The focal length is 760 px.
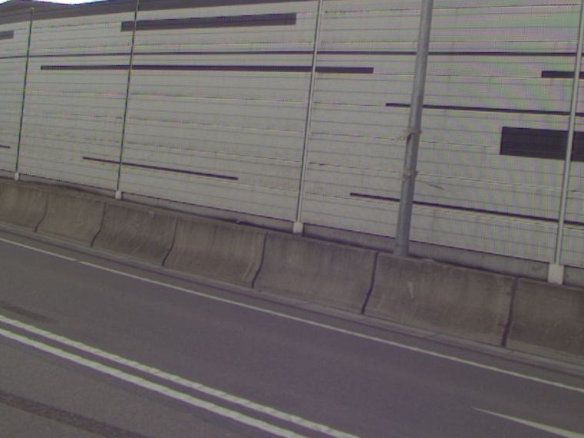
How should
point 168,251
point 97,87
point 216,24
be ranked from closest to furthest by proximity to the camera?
point 168,251 → point 216,24 → point 97,87

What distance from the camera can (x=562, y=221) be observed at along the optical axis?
10424mm

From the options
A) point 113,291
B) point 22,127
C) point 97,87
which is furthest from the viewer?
point 22,127

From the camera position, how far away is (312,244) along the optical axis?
11.2 m

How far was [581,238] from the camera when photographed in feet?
33.6

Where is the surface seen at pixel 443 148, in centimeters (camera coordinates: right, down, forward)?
(232, -104, 1146)

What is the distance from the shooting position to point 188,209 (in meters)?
14.9

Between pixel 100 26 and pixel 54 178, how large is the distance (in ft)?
12.0

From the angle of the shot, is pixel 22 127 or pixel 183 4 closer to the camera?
pixel 183 4

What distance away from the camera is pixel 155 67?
614 inches

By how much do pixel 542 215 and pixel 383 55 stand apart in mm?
3587

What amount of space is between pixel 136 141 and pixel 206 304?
280 inches

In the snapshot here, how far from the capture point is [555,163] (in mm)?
10423

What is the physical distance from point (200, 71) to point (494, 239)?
679 cm

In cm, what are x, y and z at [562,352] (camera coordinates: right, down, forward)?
(321, 153, 892)

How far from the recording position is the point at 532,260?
1064 centimetres

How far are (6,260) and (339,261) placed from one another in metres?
4.86

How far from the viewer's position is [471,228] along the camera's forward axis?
1118 centimetres

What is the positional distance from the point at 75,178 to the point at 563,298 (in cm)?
1186

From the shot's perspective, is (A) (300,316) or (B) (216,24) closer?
(A) (300,316)

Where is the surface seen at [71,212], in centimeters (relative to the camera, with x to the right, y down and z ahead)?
(-430, -14, 1508)

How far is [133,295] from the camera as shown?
962cm

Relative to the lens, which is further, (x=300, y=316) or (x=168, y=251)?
(x=168, y=251)
